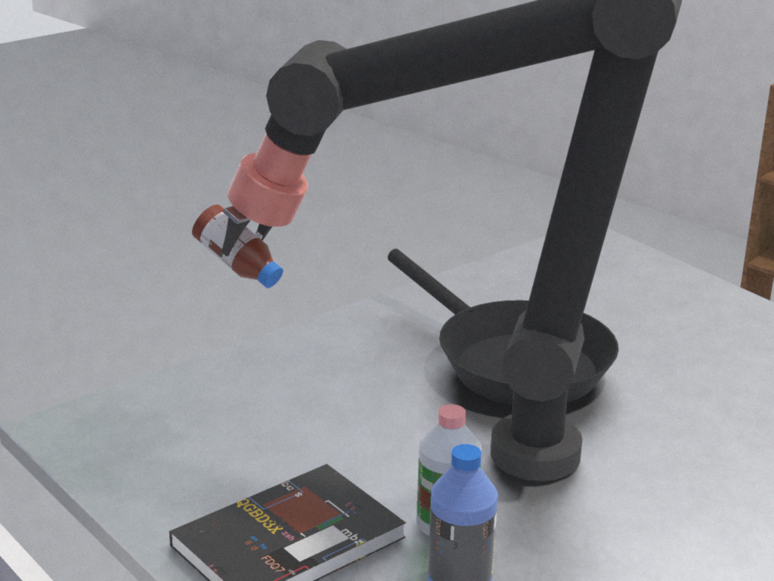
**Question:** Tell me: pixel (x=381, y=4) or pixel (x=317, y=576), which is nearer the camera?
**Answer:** Pixel (x=317, y=576)

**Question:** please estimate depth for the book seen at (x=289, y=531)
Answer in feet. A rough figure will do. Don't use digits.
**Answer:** Five feet

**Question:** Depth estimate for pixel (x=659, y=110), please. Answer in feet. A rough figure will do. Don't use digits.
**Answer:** Fourteen feet

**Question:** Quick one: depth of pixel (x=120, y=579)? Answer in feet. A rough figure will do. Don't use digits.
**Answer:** Nine feet

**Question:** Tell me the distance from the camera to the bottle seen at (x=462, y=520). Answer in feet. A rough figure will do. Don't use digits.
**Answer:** Five feet

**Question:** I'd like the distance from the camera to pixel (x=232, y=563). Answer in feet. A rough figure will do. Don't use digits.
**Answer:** Five feet

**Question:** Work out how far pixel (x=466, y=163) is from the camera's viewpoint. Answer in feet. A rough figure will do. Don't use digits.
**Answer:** Sixteen feet

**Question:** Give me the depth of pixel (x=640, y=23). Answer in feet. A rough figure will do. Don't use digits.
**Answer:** Five feet

